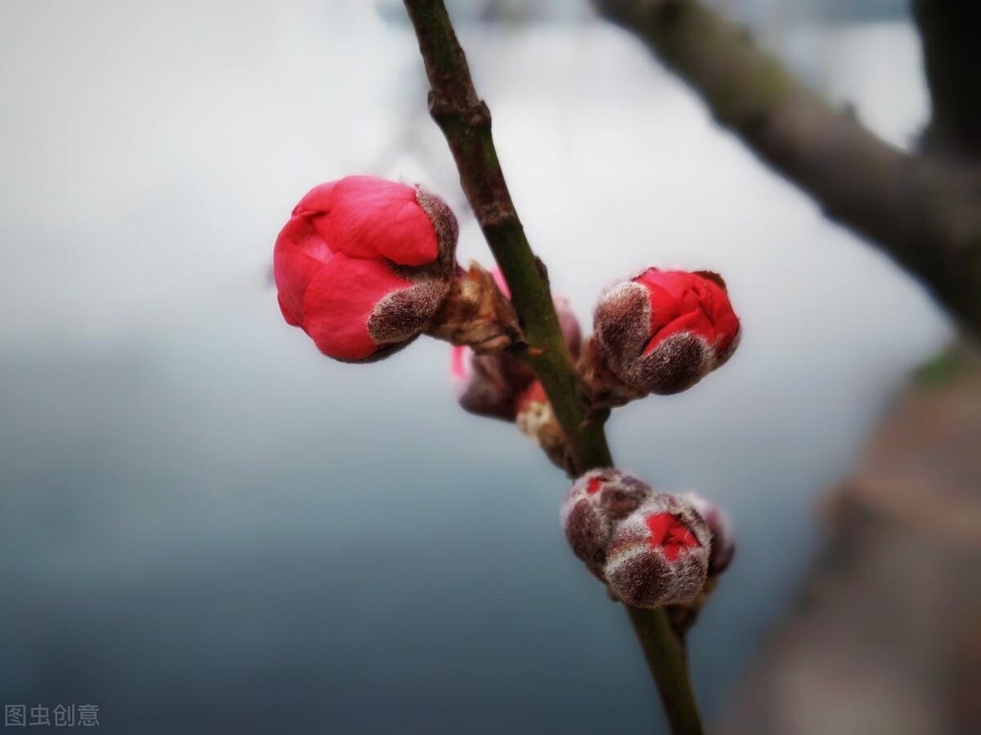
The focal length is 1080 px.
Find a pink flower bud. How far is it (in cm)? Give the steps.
Position in the image: (365, 266)
Opposite edges: (304, 331), (430, 194)
Apparent span = sqrt((430 - 304)^2 + (331 - 194)^2) = 186 px
Real span: about 1.2 cm
Distance = focal length * real span / apparent span = 1080 * 1.2 / 186 = 7.0 cm
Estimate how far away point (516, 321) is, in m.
0.077
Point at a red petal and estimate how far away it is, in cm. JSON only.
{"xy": [372, 220], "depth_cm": 6.9}
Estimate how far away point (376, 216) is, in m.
0.069
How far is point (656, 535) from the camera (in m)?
0.074
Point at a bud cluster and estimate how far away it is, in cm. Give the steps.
Position in the image: (646, 539)
Opposite edges: (563, 504), (722, 570)
Apparent span = sqrt((722 - 563)^2 + (570 - 504)^2) = 172 px
Real span: about 1.2 cm
Distance = focal length * real span / apparent span = 1080 * 1.2 / 172 = 7.5 cm
